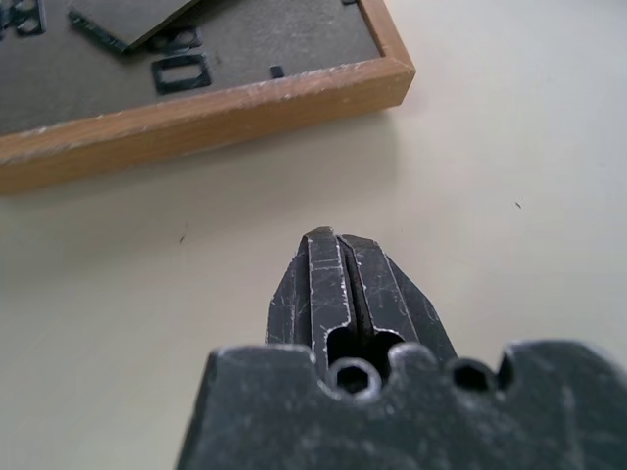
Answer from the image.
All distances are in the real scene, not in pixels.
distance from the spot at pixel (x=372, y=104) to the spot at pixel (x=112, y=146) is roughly 3.9 inches
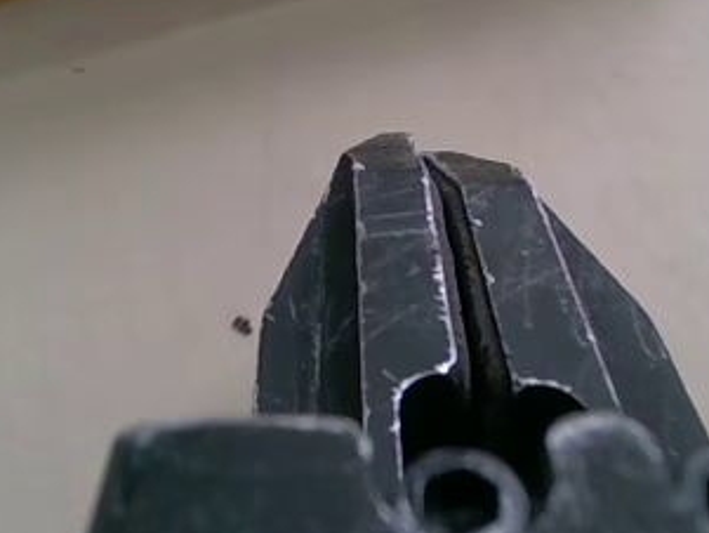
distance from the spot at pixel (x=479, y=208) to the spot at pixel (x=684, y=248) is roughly 2.4 inches
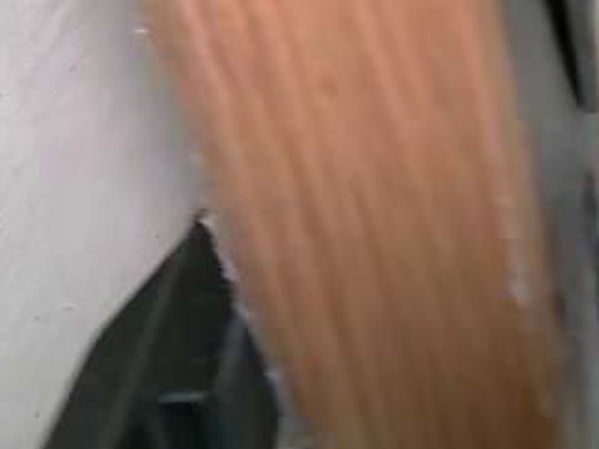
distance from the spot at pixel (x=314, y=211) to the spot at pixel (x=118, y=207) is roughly 1.7 inches
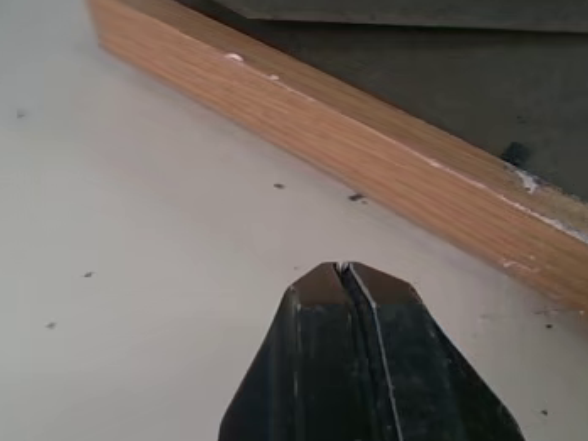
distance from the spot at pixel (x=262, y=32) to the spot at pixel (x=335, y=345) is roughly 4.5 inches
